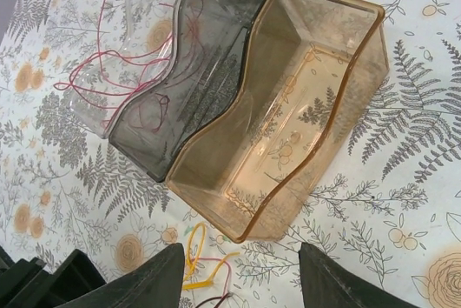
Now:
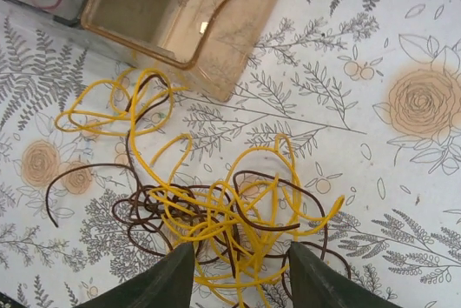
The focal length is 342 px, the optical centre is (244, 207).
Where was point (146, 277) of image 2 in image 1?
on the gripper
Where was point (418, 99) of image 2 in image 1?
[459, 281]
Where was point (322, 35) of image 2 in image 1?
[372, 197]
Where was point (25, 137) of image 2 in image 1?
[121, 228]
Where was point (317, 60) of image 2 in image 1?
[364, 220]
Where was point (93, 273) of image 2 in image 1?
out of view
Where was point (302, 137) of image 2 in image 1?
hidden
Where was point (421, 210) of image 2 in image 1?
out of view
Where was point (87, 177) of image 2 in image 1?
hidden
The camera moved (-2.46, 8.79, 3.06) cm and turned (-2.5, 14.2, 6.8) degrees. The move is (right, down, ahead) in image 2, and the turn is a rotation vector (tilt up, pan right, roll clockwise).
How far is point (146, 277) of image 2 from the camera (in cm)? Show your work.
Same point in image 1: it moves with the camera, so can't triangulate
Depth ≈ 10.1 cm
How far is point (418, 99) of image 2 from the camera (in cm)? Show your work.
Same point in image 1: (459, 281)
Lens distortion: small
Without the rotation = (459, 281) rotated by (2.5, -14.2, -6.8) degrees = (359, 240)
Parallax in y = 240 − 99 = 141 px
Pixels from centre = 240 − 207 = 33 px
Depth = (focal length × move down − pixels from centre × move ahead) / parallax = (342 × 8.79 − 33 × 3.06) / 141 = (3006.18 − 100.98) / 141 = 2905.2 / 141 = 20.6 cm
